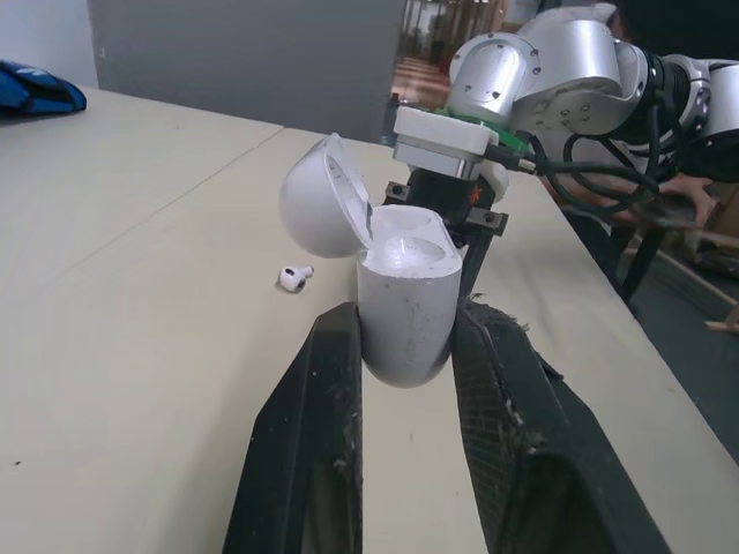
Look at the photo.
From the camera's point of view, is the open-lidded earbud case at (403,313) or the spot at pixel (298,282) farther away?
The spot at pixel (298,282) sits farther back.

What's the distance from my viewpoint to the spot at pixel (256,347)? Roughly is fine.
Roughly 25 cm.

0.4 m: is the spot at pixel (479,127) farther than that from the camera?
No.

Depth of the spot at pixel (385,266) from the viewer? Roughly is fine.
8 cm from the camera.

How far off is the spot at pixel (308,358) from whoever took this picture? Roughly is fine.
The depth is 7 cm.

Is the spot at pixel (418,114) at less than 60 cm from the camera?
Yes.

